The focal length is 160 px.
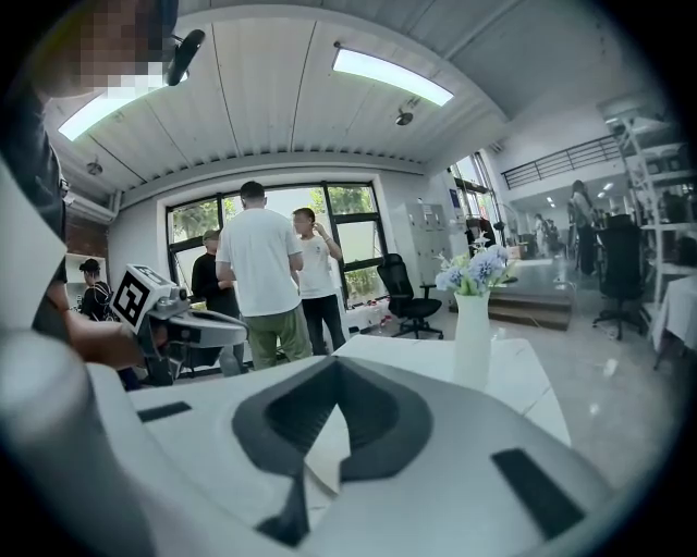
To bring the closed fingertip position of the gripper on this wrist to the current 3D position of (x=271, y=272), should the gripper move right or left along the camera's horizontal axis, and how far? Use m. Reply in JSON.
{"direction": "left", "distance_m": 0.367}

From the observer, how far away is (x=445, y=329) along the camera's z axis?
1.951 meters

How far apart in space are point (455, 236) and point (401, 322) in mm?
1921

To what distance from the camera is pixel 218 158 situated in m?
1.612

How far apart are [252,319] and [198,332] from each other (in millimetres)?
800

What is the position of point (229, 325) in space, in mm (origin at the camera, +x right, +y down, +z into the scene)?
(-143, 64, 181)

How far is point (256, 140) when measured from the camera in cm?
158.1

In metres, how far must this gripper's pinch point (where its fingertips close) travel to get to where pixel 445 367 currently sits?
0.474

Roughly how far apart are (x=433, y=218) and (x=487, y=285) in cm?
275.2

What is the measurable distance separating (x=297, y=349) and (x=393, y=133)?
2.942m

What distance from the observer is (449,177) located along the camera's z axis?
3.366m

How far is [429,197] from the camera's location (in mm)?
3018

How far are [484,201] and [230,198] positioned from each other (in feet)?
22.320

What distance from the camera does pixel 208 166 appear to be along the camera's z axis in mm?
1595

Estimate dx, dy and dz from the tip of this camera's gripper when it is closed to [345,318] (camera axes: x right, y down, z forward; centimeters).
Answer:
(6.7, 49.3, 197.1)

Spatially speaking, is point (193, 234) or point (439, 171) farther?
point (439, 171)

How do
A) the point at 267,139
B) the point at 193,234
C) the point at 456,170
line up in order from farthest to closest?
1. the point at 456,170
2. the point at 193,234
3. the point at 267,139

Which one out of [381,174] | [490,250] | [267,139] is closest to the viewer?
[490,250]

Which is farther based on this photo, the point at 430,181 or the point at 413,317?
the point at 430,181

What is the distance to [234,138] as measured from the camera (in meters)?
1.406

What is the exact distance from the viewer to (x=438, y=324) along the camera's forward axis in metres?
2.138

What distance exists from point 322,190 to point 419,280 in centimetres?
212.1

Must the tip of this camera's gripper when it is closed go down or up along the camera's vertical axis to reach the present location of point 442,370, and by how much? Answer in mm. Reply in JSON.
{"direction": "down", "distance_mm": 216}

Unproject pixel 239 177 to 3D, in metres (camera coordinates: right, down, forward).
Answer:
(-1.399, -1.352, 1.835)

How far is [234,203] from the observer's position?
2.119 m

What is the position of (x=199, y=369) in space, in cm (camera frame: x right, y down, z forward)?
(-196.6, 130.2, 166.6)

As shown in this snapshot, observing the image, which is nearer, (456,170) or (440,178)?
(440,178)
